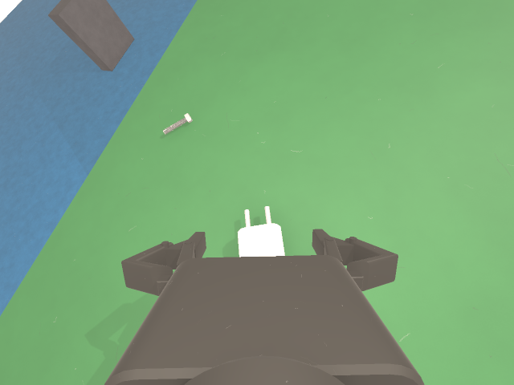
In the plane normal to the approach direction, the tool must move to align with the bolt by 3.8 inches to the left and 3.6 inches up.
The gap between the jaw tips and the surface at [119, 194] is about 7.4 inches.
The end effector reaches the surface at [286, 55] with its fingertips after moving 1.4 inches to the right, 7.0 inches up and 6.3 inches forward.
